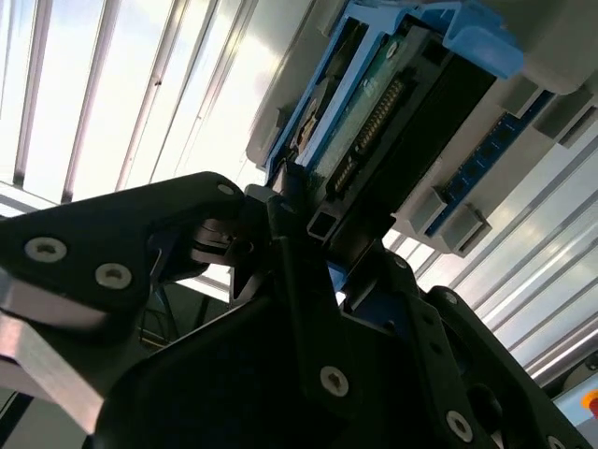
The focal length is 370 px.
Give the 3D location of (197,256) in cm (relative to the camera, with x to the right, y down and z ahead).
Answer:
(-2.9, 1.0, 10.8)

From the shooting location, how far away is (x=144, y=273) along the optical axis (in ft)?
0.241

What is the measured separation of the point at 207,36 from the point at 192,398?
0.823 ft

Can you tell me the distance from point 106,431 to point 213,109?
0.255 meters

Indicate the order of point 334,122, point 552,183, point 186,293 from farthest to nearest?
point 186,293, point 552,183, point 334,122

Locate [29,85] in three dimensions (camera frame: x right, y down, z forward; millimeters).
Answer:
(-198, -101, 271)

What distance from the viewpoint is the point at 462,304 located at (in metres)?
0.122

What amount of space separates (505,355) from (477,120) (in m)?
0.214

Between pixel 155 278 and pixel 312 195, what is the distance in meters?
0.059

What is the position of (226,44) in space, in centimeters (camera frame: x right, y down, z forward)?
(-4.9, -12.2, 25.5)

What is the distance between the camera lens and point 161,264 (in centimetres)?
9.7

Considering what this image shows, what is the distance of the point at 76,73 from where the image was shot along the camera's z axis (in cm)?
26.5

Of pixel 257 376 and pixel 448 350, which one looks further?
pixel 448 350

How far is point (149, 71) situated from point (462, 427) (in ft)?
0.920

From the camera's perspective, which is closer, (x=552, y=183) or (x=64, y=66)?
(x=64, y=66)

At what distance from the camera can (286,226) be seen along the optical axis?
110mm

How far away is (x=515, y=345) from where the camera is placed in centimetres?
41.2

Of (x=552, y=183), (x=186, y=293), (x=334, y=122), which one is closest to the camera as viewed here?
(x=334, y=122)

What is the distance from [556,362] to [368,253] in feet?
1.417

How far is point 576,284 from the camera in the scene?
1.193 feet

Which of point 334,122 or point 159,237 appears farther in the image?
point 334,122

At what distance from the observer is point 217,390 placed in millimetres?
64

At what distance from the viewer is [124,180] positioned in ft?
1.024
